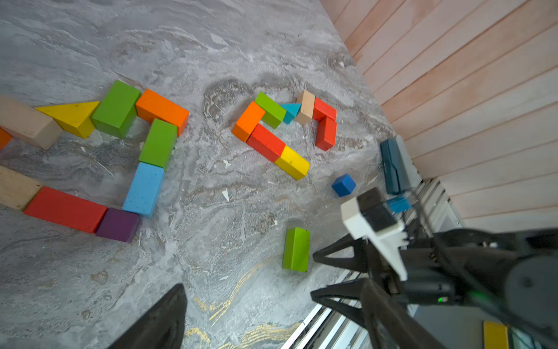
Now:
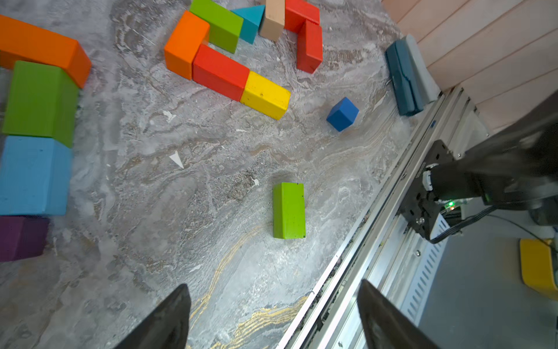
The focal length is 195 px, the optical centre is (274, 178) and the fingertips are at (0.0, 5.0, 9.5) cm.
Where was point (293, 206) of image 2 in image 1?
[300, 246]
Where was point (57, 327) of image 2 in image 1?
[127, 298]
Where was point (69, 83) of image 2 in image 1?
[176, 134]
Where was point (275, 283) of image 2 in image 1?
[278, 305]
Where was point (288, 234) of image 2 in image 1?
[293, 267]
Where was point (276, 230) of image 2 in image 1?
[285, 262]
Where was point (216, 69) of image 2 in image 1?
[265, 140]
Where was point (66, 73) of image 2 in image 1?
[177, 129]
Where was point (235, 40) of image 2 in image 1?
[279, 123]
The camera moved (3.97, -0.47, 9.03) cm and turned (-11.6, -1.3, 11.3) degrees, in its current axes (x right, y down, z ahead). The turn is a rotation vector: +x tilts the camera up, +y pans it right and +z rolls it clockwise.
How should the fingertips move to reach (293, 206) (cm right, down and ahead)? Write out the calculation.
In image 1: (300, 246)
Lens distortion: small
Corrected for the turn = (300, 246) rotated by (11.6, 1.3, -11.3) degrees = (312, 198)
Parallax in x = 312 - 293 = 19 px
Pixels from centre = 312 - 274 = 38 px
Depth = (focal length · move right - pixels from centre · move ahead) / parallax = (195 · 3.97 - 38 · 9.03) / 19 = (774.15 - 343.14) / 19 = 431.01 / 19 = 22.7 cm
Right of the camera ≈ 2.2 cm
Down from the camera ≈ 3.1 cm
From the fingertips = (right, down, depth) - fingertips = (2.2, 3.1, 22.7) - (0.0, 5.0, 9.5) = (2.2, -1.9, 13.2) cm
Between the fingers? no
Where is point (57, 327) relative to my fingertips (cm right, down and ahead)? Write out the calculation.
In image 1: (127, 298)
Lens distortion: small
Corrected for the turn = (127, 298) rotated by (11.6, 1.3, -11.3) degrees = (168, 270)
Parallax in x = 168 - 57 = 111 px
Pixels from centre = 168 - 274 = -106 px
Depth = (focal length · move right - pixels from centre · move ahead) / parallax = (195 · 3.97 - (-106) · 9.03) / 111 = (774.15 - (-957.18)) / 111 = 1731.33 / 111 = 15.6 cm
Right of the camera ≈ -17.4 cm
Down from the camera ≈ 11.3 cm
From the fingertips = (right, down, depth) - fingertips = (-17.4, 11.3, 15.6) - (0.0, 5.0, 9.5) = (-17.4, 6.3, 6.1) cm
Between the fingers? no
